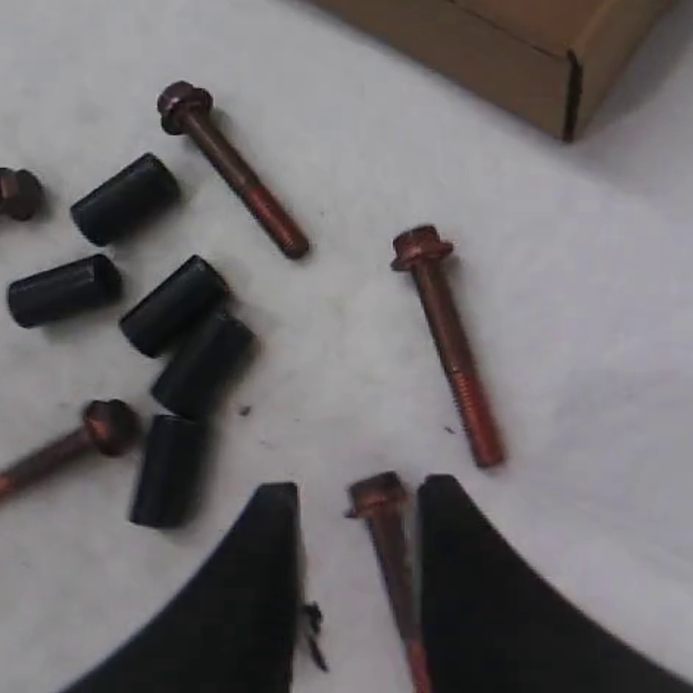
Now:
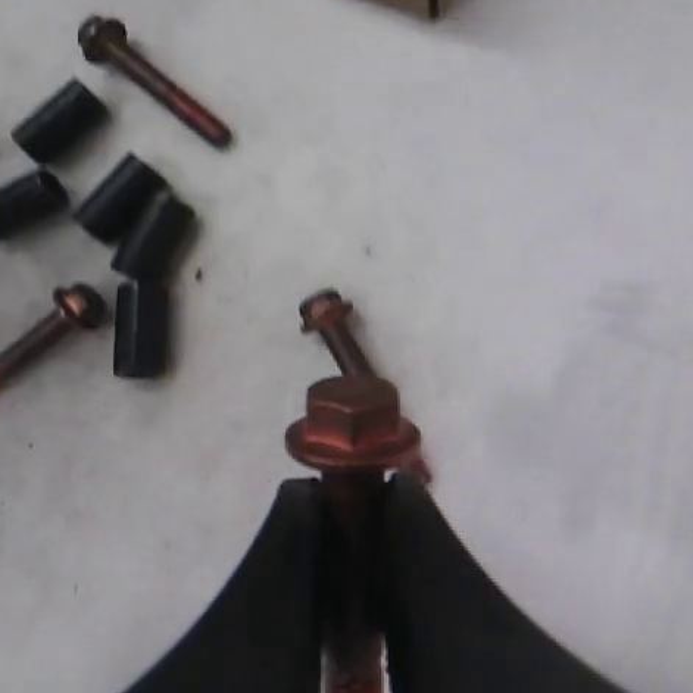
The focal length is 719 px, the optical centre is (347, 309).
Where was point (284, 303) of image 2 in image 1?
[333, 465]
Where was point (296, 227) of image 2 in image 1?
[367, 373]
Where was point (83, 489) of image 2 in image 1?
[75, 635]
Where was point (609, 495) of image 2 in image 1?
out of view
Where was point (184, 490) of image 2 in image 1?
hidden
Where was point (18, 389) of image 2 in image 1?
[28, 499]
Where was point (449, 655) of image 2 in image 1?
on the gripper
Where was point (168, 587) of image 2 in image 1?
out of view
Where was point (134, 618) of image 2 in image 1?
out of view
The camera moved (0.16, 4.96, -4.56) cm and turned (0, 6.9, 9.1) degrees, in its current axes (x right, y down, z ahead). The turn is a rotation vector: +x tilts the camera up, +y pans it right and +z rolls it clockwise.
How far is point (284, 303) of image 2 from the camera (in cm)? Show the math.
In image 1: (333, 465)
Lens distortion: small
With the camera's turn undone = (333, 465) rotated by (0, -6.9, -9.1) degrees = (271, 473)
Disparity in y = 473 - 303 = 170 px
Pixels from centre = 473 - 309 = 164 px
Depth = (focal length * move down - pixels from centre * move ahead) / disparity = (719 * 4.96 - 164 * (-4.56)) / 170 = (3566.24 - (-747.84)) / 170 = 4314.08 / 170 = 25.4 cm
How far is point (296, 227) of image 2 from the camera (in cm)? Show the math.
In image 1: (367, 373)
Lens distortion: small
With the camera's turn undone = (367, 373) rotated by (0, -6.9, -9.1) degrees = (291, 376)
Disparity in y = 376 - 227 = 149 px
Pixels from centre = 376 - 309 = 67 px
Depth = (focal length * move down - pixels from centre * move ahead) / disparity = (719 * 4.96 - 67 * (-4.56)) / 149 = (3566.24 - (-305.52)) / 149 = 3871.76 / 149 = 26.0 cm
